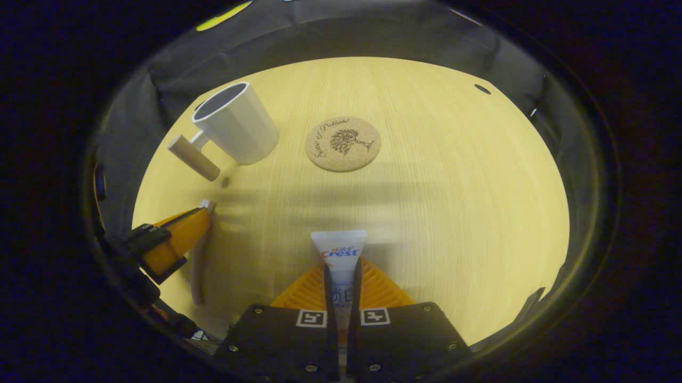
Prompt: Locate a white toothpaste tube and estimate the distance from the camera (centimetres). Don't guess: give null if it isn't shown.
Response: 339,250, 13.1 cm

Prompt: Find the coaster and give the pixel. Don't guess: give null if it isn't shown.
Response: 343,143

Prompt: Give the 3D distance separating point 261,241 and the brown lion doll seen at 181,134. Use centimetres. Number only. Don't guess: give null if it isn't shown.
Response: null

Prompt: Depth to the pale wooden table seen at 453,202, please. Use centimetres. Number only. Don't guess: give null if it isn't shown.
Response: 13.9

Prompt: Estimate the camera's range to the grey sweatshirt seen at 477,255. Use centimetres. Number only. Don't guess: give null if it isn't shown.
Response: null

